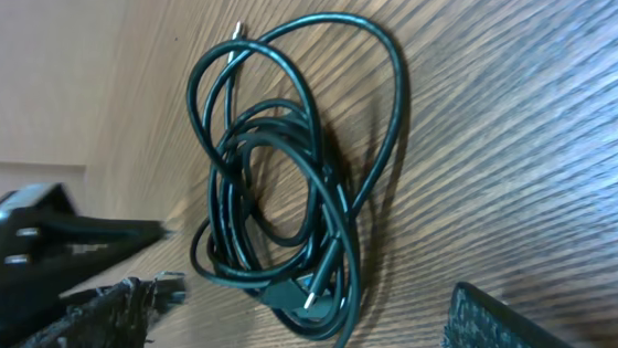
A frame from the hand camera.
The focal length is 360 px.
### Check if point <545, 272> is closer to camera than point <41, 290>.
Yes.

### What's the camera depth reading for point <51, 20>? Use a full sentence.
From the viewpoint of this photo, point <51, 20> is 543 mm away.

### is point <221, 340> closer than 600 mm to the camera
Yes.

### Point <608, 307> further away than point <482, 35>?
No.

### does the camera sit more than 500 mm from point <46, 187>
No.

